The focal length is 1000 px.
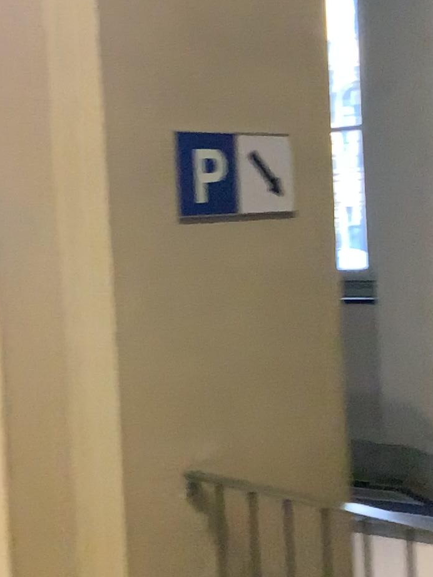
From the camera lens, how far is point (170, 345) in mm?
2450

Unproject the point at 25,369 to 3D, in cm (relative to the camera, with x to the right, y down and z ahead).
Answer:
(-45, 19, 237)

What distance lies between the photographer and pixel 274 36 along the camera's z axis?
268 cm

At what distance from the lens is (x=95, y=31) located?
2253mm

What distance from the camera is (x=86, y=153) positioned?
2275 mm

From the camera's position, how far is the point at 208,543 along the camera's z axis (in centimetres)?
253

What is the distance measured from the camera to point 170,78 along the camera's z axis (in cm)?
242

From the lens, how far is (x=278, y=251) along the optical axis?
107 inches

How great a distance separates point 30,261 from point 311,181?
85cm

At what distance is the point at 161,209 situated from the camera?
7.91 ft

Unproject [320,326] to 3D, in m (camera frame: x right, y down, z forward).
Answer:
(0.30, 0.11, 2.82)

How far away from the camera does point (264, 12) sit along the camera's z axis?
2.65m

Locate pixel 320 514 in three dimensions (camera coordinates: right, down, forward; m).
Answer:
(0.30, 0.64, 2.85)
